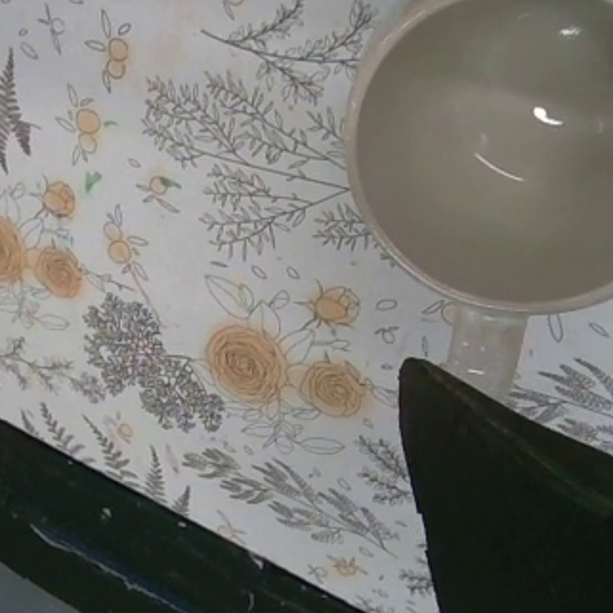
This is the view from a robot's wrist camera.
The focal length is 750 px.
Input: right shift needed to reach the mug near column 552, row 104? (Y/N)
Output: Y
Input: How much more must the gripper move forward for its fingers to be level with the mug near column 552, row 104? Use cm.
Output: That'd be 11.2 centimetres.
